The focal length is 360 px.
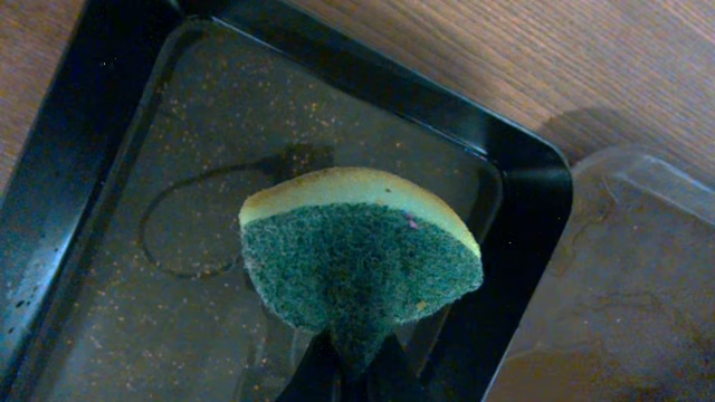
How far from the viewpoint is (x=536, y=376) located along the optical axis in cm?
19.8

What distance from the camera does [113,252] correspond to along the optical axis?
0.515 ft

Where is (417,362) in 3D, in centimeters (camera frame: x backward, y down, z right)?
(-18.4, 8.2, 3.0)

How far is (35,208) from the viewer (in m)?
0.125

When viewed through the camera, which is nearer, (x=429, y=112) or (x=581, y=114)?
(x=429, y=112)

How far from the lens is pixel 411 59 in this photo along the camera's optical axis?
17.3cm

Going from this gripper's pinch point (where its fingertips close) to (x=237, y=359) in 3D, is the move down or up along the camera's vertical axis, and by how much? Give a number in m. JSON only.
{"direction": "down", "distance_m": 0.041}

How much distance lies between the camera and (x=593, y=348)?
0.663 feet

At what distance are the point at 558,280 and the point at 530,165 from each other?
0.075 m

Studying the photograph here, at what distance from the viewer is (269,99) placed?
16.2 cm

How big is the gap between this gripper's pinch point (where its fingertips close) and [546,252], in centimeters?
9.0

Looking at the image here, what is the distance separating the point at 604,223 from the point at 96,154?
0.806 feet

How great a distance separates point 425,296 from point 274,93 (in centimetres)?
11.6

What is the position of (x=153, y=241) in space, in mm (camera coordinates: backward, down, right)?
(-159, 18, -91)

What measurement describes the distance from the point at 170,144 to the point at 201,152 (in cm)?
1.3

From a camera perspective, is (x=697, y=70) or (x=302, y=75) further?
(x=697, y=70)

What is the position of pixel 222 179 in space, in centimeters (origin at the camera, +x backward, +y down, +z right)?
(-16.2, -1.0, -6.1)

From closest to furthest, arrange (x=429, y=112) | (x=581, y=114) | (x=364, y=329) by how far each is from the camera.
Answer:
(x=364, y=329) < (x=429, y=112) < (x=581, y=114)

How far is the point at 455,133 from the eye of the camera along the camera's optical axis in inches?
6.76

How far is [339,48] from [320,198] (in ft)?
0.260

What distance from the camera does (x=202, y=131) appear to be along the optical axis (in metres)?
0.159

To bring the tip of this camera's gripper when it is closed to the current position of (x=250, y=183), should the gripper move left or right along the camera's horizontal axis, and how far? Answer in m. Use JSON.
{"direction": "left", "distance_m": 0.048}

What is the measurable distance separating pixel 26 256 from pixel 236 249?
0.242 feet

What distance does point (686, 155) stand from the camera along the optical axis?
20.0 centimetres

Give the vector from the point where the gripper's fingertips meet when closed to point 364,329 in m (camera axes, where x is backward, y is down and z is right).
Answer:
(0.018, -0.006, 0.002)

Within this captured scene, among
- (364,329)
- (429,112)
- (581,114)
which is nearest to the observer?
(364,329)

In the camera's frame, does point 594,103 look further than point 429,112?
Yes
